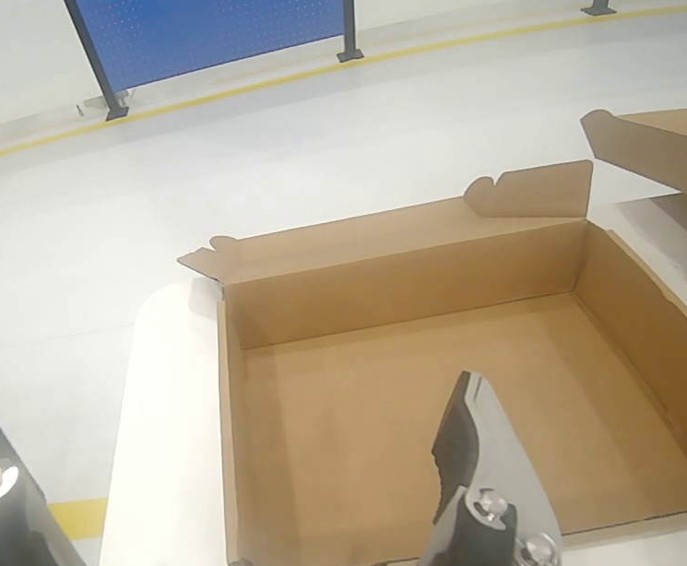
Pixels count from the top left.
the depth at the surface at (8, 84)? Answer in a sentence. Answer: The depth of the surface at (8, 84) is 251.9 cm.
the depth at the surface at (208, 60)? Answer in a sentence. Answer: The depth of the surface at (208, 60) is 278.3 cm.
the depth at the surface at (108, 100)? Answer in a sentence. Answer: The depth of the surface at (108, 100) is 277.2 cm.
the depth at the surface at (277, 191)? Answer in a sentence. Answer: The depth of the surface at (277, 191) is 196.4 cm.
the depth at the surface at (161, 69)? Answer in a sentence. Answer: The depth of the surface at (161, 69) is 274.6 cm.
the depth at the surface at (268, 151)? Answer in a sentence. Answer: The depth of the surface at (268, 151) is 222.4 cm.
